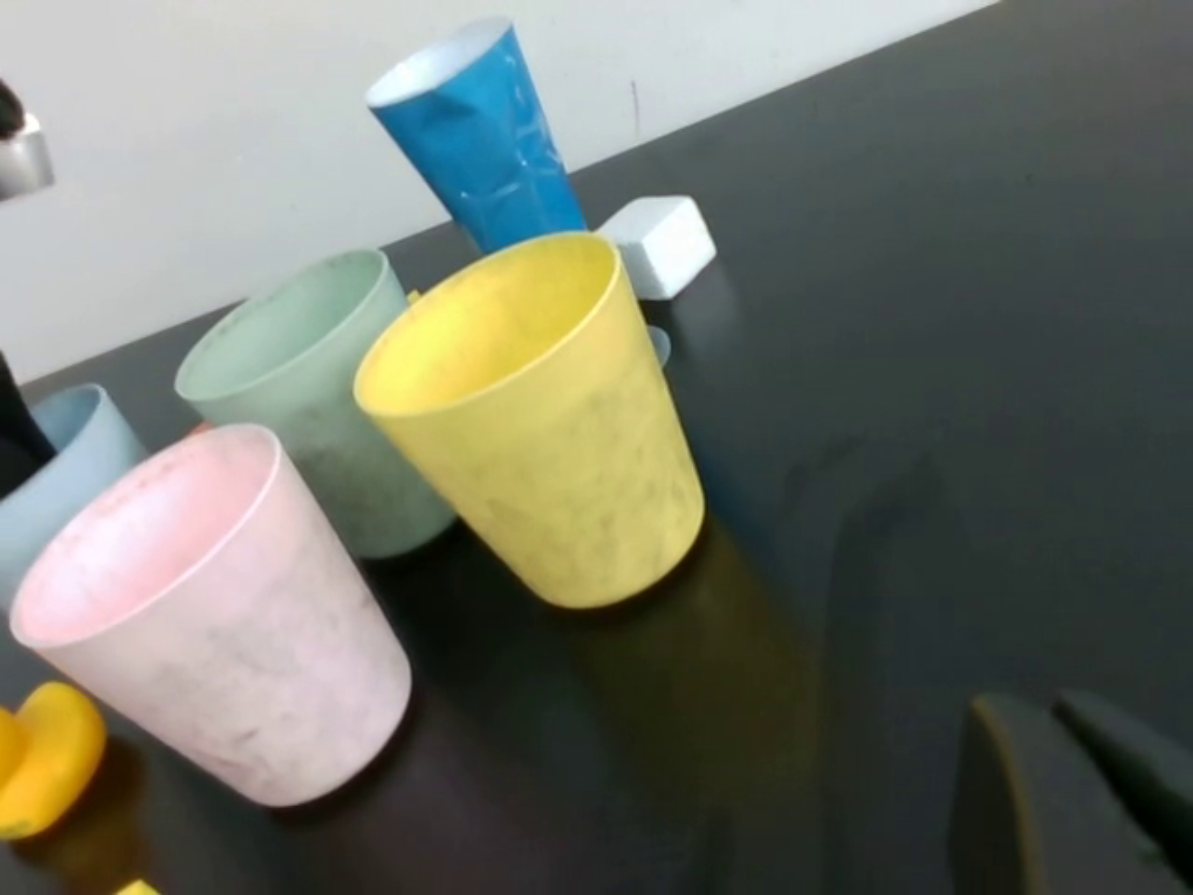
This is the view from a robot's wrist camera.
[INFO] the yellow cup est. width: 0.068 meters
[INFO] lens-to-yellow cup distance: 0.269 meters
